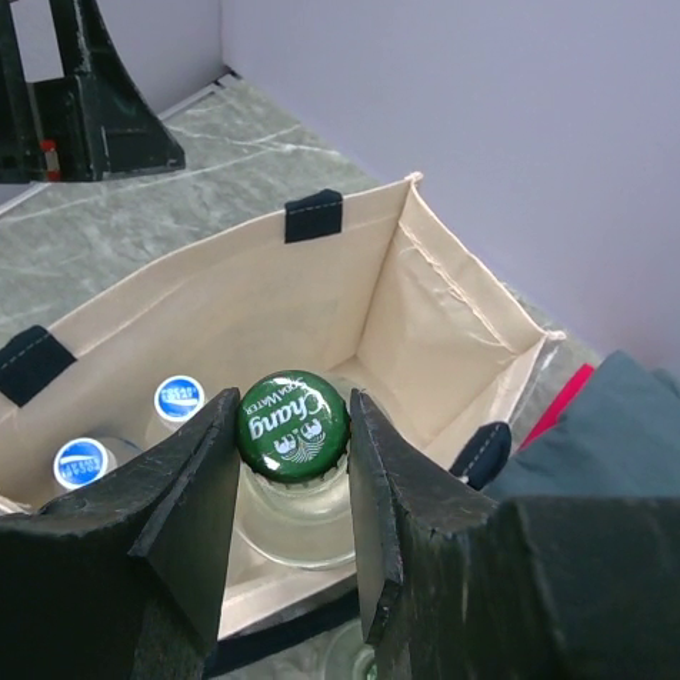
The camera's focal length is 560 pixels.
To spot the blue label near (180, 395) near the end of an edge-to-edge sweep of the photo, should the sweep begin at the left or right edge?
Right.
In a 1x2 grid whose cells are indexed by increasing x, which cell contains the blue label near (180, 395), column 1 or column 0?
Column 0.
